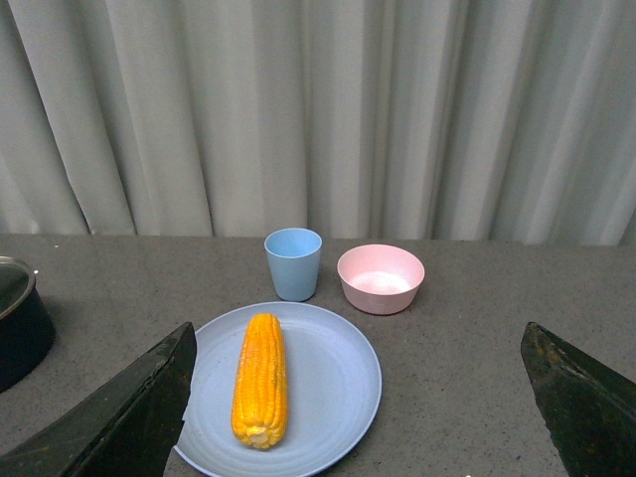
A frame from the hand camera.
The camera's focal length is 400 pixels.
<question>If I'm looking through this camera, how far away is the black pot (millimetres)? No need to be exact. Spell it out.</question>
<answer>Four hundred thirty-six millimetres</answer>
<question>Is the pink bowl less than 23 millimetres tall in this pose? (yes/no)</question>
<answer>No</answer>
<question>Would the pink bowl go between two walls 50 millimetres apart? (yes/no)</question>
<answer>No</answer>
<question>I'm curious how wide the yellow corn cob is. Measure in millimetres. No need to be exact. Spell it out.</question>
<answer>Forty-nine millimetres</answer>
